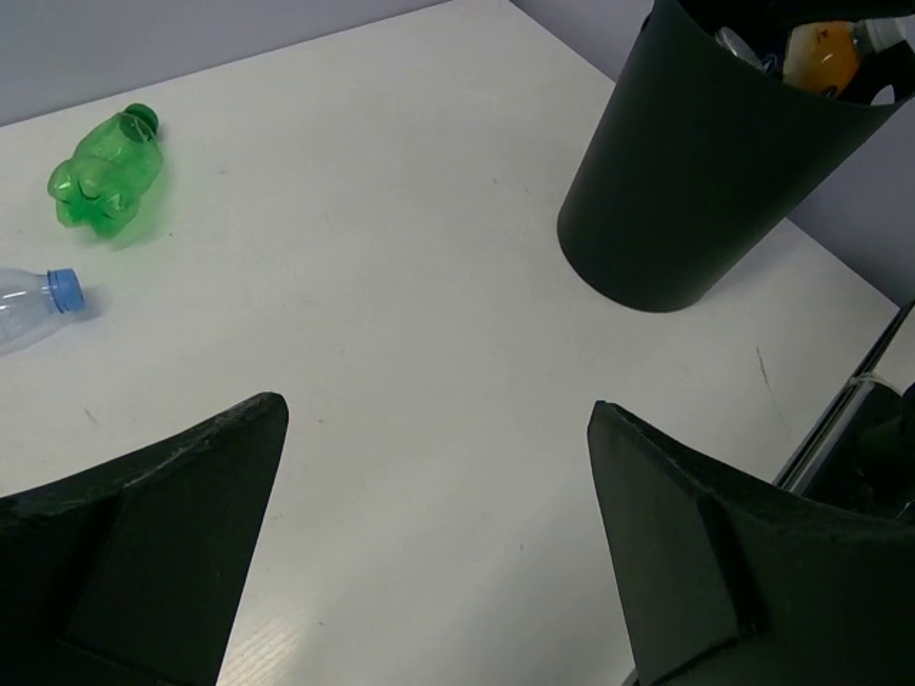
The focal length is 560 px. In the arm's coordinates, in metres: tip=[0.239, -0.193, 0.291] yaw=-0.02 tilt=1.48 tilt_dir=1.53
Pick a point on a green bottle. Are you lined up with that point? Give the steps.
Green bottle: pixel (103, 173)
Where the gripper would land if lowered straight down: (364, 600)
Gap right in the image ≈ -0.237 m
Gap up in the image ≈ 0.284 m
Image right, in the arm's axes = (cos(yaw), sin(yaw)) = (cos(-0.02), sin(-0.02)) = (1.000, -0.020)
Image up, in the arm's axes = (-sin(yaw), cos(yaw)) = (0.020, 1.000)
Move = gap right × image right + gap up × image up = -0.237 × (1.000, -0.020) + 0.284 × (0.020, 1.000) = (-0.231, 0.289) m
New position = tip + move = (0.239, -0.193) + (-0.231, 0.289) = (0.008, 0.096) m
Length of the move = √((-0.231)² + 0.289²) = 0.370 m
Lined up (within 0.02 m)? 0.370 ≥ 0.02, so no
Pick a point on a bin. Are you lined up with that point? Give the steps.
Bin: pixel (686, 186)
Where the gripper would land if lowered straight down: (364, 600)
Gap right in the image ≈ 0.208 m
Gap up in the image ≈ 0.276 m
Image right, in the arm's axes = (cos(yaw), sin(yaw)) = (cos(-0.02), sin(-0.02)) = (1.000, -0.020)
Image up, in the arm's axes = (-sin(yaw), cos(yaw)) = (0.020, 1.000)
Move = gap right × image right + gap up × image up = 0.208 × (1.000, -0.020) + 0.276 × (0.020, 1.000) = (0.214, 0.272) m
New position = tip + move = (0.239, -0.193) + (0.214, 0.272) = (0.453, 0.079) m
Length of the move = √(0.214² + 0.272²) = 0.346 m
Lined up (within 0.02 m)? 0.346 ≥ 0.02, so no
